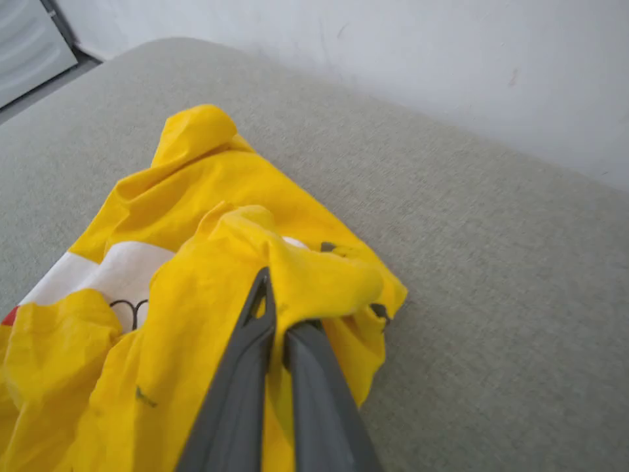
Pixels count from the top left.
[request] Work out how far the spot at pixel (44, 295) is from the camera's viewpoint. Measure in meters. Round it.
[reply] It's roughly 0.18 meters from the lens.
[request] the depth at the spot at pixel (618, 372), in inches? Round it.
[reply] Close to 7 inches.
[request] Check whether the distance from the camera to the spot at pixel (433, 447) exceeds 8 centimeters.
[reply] yes
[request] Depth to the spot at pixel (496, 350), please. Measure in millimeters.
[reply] Depth: 177 millimeters.
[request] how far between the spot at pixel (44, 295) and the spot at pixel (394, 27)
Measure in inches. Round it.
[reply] That's roughly 17 inches.
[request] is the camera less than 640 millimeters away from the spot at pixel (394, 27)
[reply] yes
